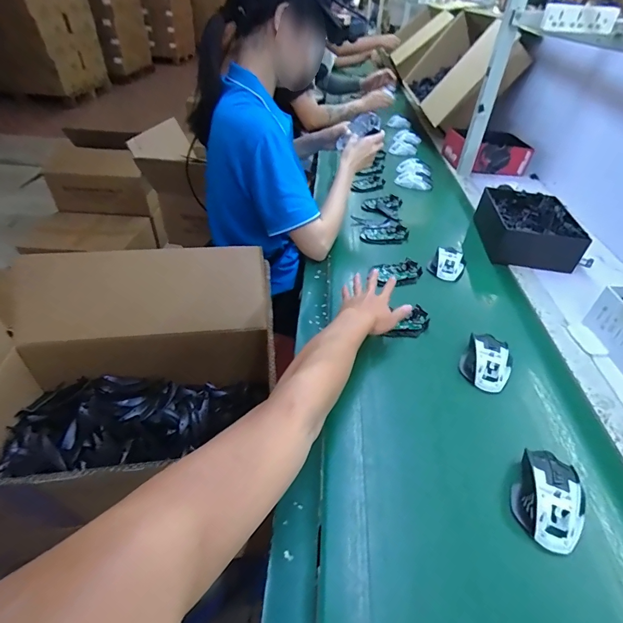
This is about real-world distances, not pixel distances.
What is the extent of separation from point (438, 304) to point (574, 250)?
1.169ft

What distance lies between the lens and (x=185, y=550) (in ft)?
0.75

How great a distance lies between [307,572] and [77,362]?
61.7cm

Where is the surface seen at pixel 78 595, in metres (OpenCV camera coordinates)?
(-0.115, 0.140, 0.186)

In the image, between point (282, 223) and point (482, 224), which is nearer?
point (282, 223)

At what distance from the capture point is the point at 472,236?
930mm

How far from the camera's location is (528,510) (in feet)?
1.41

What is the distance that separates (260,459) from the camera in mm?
311

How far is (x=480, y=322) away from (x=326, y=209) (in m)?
0.38

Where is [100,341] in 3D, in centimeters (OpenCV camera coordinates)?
(-41.9, 6.0, 75.0)

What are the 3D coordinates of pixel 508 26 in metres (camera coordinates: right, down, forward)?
(0.516, -0.745, 0.989)

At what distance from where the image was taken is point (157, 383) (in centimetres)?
82.7

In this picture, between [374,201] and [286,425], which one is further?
[374,201]

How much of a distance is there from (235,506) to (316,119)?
5.131ft

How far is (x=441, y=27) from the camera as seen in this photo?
1982 mm

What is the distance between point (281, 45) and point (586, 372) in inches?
32.52

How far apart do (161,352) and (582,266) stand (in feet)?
3.21

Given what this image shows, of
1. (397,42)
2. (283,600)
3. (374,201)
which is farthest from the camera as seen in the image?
(397,42)

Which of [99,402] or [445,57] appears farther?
[445,57]

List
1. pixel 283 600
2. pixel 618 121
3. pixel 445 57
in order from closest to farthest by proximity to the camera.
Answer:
pixel 283 600 < pixel 618 121 < pixel 445 57

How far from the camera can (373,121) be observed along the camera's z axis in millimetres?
904

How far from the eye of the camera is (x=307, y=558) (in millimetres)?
400

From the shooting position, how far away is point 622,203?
1209mm
